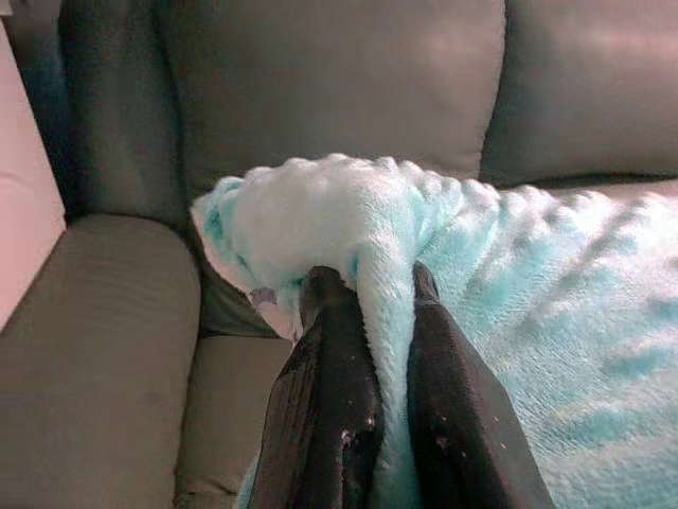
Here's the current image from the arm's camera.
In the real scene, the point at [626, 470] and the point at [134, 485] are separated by 16.7 in, point to point.
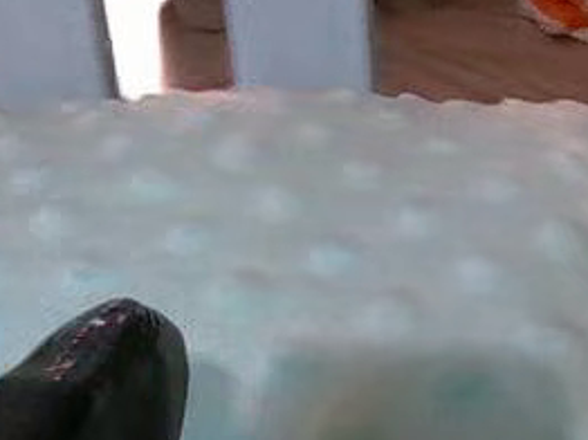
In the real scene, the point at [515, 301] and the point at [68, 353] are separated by 3.9 in, point to point.
